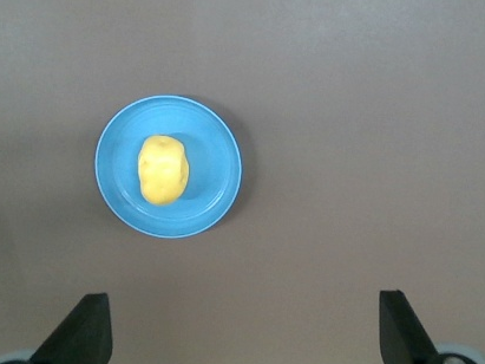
What's smaller in real life, the lumpy yellow potato or the blue plate located at (182, 118)? The lumpy yellow potato
Toward which side of the image, left or right, must the lumpy yellow potato move to be horizontally centred? Right
